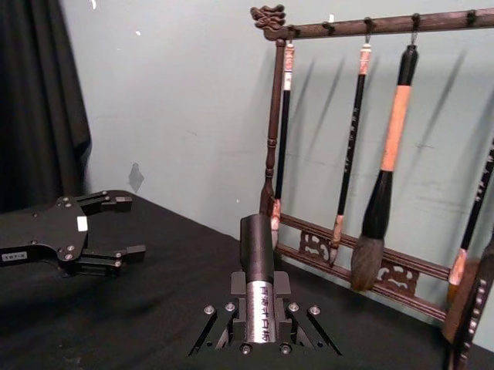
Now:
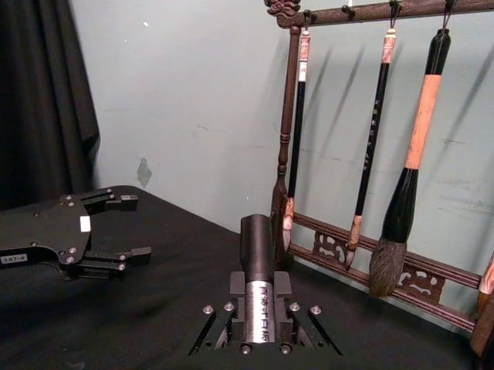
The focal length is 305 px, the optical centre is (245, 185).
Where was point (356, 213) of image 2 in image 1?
[338, 213]
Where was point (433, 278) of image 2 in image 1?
[409, 272]
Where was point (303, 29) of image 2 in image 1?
[288, 42]
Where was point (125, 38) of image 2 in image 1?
[117, 46]
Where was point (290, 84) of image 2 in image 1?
[276, 93]
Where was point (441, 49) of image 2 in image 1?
[410, 63]
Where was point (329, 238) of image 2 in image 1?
[313, 237]
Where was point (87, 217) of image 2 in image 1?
[84, 217]
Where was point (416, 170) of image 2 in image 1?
[391, 172]
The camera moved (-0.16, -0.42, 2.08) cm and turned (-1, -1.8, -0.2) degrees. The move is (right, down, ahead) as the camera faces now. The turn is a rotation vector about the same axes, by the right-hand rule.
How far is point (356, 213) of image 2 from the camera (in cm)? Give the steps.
Match in image 1: (338, 213)
Lens distortion: small
With the camera's turn undone = (338, 213) rotated by (1, 1.8, 0.2) degrees = (348, 208)
Disparity in x = 348 - 356 = -8 px, too small to triangulate
Depth ≈ 32.3 cm
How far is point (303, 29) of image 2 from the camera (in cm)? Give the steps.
Match in image 1: (288, 42)
Lens distortion: small
With the camera's turn undone = (288, 42) rotated by (1, 1.8, 0.2) degrees = (299, 35)
Disparity in y = 35 - 29 = 6 px, too small to triangulate
Depth ≈ 32.4 cm
